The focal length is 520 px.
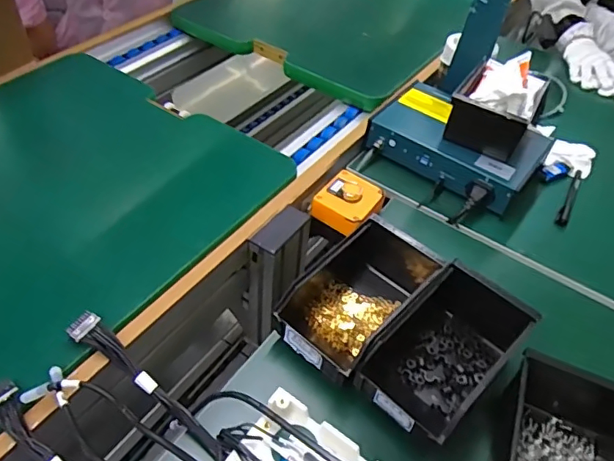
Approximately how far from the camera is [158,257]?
0.814 metres

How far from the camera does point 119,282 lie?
754 mm

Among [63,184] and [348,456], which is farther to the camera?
[63,184]

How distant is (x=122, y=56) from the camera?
90.3 centimetres

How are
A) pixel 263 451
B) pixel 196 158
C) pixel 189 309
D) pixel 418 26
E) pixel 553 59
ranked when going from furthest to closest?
pixel 418 26
pixel 553 59
pixel 196 158
pixel 189 309
pixel 263 451

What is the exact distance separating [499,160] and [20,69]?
75.2 cm

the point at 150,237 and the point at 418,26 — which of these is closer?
the point at 150,237

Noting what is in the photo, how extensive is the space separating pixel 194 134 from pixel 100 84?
202 millimetres

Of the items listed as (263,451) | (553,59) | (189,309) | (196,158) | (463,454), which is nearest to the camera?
(263,451)

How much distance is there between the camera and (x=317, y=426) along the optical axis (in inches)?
14.24

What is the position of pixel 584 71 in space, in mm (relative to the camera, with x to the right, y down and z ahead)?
(526, -302, 1019)

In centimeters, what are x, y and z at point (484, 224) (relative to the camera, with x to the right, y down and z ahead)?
(24.3, -0.8, 72.8)

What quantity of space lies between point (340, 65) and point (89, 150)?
56.63 inches

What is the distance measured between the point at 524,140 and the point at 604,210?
6.19 inches

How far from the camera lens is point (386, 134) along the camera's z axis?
2.520ft

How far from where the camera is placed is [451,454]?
0.525 meters

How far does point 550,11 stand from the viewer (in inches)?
44.12

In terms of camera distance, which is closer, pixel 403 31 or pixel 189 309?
pixel 189 309

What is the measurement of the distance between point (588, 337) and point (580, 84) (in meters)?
0.594

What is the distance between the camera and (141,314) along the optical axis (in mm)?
536

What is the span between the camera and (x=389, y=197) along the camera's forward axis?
74.1 cm

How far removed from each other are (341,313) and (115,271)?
362 mm

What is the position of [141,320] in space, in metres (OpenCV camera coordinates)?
(-0.173, 0.094, 0.532)
